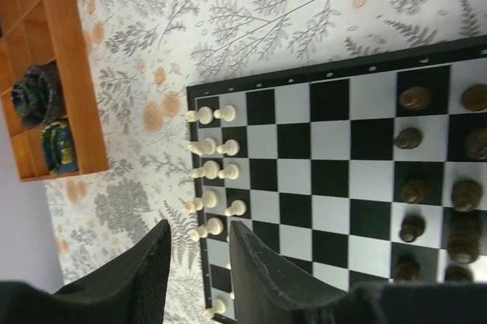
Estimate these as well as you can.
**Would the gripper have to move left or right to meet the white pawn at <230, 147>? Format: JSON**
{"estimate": "right"}

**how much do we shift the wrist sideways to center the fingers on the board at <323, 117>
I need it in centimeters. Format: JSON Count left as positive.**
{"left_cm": -9.9}

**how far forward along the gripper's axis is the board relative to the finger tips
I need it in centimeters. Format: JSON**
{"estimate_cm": 13.7}

